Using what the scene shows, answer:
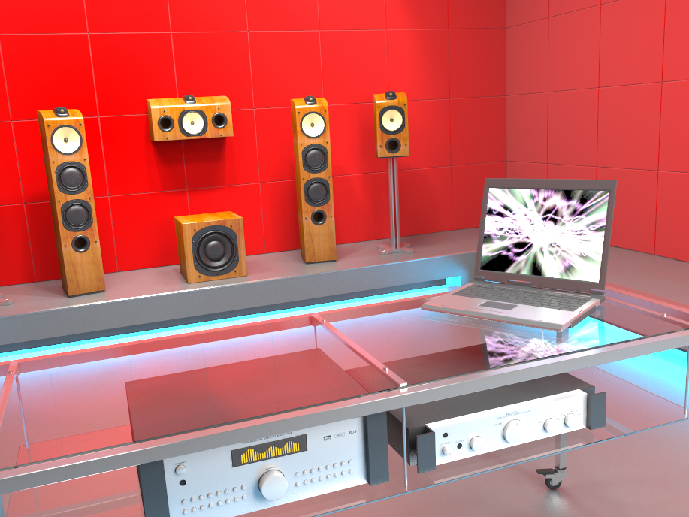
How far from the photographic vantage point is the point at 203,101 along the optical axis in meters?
4.16

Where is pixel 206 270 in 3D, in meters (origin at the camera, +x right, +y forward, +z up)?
(-0.82, 3.94, -0.07)

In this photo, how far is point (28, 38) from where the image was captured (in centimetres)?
393

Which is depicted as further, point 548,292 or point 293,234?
point 293,234

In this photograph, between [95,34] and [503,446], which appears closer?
[503,446]

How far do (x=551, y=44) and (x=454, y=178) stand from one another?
116cm

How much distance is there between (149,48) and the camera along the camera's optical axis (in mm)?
4185

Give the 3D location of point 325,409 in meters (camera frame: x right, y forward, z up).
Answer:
(-0.03, 1.12, -0.25)

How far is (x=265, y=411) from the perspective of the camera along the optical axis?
109 centimetres

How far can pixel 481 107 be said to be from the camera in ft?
16.8

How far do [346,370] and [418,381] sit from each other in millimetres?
144

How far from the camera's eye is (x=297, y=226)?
4.75 m

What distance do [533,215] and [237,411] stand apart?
0.96m

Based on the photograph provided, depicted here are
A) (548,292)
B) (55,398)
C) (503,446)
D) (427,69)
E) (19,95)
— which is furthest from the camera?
(427,69)

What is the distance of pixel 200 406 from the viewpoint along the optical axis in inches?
44.1

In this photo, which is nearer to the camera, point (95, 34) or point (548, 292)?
point (548, 292)

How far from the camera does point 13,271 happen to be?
4114 mm

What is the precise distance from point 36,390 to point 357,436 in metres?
0.60

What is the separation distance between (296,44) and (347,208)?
1.19 m

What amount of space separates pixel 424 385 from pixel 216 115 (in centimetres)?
332

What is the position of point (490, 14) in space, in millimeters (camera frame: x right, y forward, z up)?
(1088, 5010, 1822)

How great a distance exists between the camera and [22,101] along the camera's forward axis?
3.97 metres

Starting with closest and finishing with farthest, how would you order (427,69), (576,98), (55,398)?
(55,398), (576,98), (427,69)
